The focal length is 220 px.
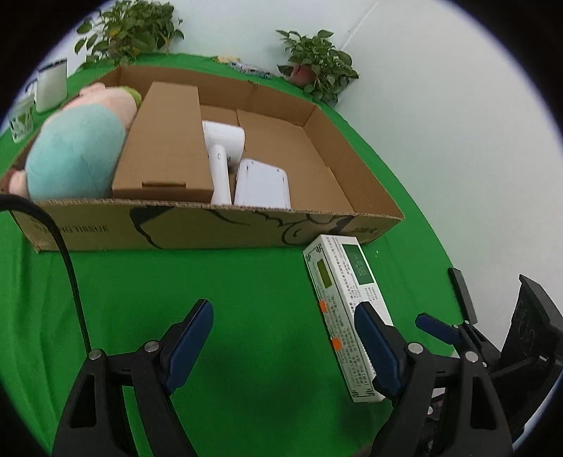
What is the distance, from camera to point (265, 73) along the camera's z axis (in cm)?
74.6

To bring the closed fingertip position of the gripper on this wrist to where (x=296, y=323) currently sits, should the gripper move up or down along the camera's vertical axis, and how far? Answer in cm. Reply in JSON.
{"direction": "down", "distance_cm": 4.1}

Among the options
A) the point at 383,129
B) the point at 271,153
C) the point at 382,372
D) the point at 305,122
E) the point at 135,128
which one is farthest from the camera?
the point at 383,129

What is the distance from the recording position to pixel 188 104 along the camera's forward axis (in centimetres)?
20.3

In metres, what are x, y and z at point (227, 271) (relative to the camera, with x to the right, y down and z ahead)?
(-0.050, 0.026, 0.192)

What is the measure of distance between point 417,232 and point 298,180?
356 millimetres

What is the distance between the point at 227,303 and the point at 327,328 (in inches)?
3.99

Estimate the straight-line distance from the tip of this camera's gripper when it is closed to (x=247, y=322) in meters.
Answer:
0.061

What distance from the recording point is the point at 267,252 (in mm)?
223

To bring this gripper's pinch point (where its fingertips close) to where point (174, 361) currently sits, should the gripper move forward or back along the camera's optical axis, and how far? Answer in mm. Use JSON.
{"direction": "back", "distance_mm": 68}

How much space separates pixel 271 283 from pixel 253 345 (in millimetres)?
63

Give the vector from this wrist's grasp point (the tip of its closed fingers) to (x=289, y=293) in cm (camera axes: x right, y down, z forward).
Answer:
(0.6, 1.5, 7.7)

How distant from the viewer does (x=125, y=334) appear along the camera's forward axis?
119 millimetres

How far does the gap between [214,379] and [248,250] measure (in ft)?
0.417

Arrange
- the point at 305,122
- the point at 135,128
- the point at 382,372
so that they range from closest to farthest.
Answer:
the point at 382,372 < the point at 135,128 < the point at 305,122

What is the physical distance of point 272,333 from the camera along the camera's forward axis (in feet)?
0.582

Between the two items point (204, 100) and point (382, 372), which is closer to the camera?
point (382, 372)

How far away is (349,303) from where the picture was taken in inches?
7.18

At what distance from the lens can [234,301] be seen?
179 mm

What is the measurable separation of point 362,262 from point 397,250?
0.187m

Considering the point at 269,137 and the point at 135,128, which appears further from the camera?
the point at 269,137

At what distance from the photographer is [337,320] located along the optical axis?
190mm

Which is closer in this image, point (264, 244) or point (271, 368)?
point (271, 368)

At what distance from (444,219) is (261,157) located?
1.882ft

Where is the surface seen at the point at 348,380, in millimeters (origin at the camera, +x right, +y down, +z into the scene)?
(63, 133, 170)

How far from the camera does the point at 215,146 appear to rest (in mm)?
209

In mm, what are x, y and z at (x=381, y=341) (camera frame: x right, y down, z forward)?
(42, 42, 77)
